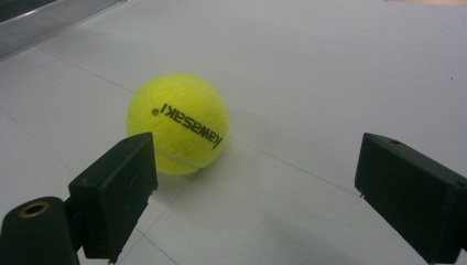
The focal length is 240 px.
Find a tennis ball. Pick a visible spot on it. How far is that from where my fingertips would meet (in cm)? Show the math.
Where the fingertips would meet: pixel (252, 146), depth: about 11.2 cm
Tennis ball: pixel (177, 110), depth: about 13.4 cm
Ahead = object depth - fingertip depth = 13.4 - 11.2 = 2.2 cm
Right of the fingertips: about -4.0 cm
Down from the fingertips: about -1.8 cm
Total distance = sqrt(ahead^2 + right^2 + down^2) = sqrt(2.2^2 + (-4.0)^2 + (-1.8)^2) = 4.9 cm
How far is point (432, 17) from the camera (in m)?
0.281
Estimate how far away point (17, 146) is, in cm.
22.0
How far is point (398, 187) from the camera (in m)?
0.077
